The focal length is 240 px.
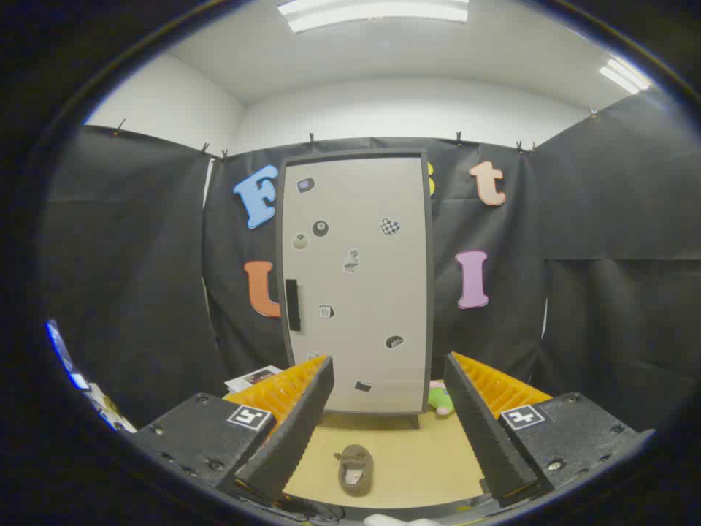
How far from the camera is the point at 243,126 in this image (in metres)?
1.329

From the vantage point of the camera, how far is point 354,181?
22.12 inches

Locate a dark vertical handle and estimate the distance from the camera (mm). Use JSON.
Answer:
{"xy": [292, 305], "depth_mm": 591}

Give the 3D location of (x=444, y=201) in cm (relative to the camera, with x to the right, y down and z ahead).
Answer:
(44.9, -35.3, 107.1)

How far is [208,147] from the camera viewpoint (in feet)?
3.674

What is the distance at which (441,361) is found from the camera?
107.4 centimetres

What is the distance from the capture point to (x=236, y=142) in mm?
1313

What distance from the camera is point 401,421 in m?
0.649

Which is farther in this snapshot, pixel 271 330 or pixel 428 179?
pixel 271 330

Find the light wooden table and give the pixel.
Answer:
[414, 453]

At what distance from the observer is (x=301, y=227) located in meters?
0.588

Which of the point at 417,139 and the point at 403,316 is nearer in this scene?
the point at 403,316

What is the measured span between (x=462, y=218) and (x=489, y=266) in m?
0.302

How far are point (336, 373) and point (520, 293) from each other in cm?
101.8

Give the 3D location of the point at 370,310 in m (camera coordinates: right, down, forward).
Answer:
(0.046, 0.131, 0.559)

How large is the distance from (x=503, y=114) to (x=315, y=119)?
3.986ft

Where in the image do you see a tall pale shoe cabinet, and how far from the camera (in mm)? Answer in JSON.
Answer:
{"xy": [356, 285], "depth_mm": 564}

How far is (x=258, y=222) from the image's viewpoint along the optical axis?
1164 mm

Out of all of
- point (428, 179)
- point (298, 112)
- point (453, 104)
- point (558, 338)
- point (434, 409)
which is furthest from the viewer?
point (298, 112)

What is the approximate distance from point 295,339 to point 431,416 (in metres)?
0.589
